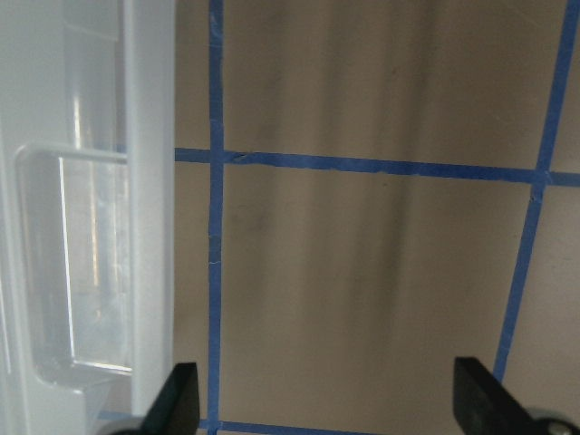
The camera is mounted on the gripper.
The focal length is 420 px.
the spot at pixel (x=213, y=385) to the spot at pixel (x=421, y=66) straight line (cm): 30.5
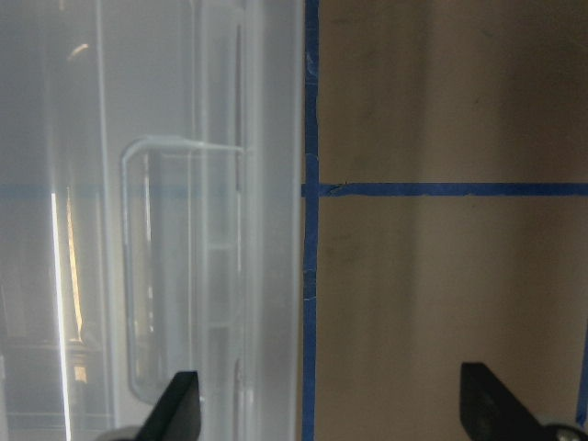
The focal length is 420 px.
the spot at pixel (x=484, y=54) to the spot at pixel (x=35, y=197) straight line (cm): 34.1
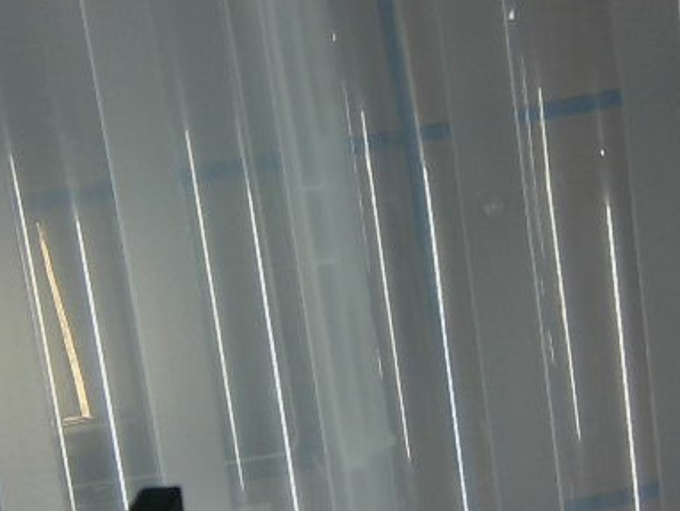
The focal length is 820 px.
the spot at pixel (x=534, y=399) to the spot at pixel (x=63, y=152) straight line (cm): 31.0
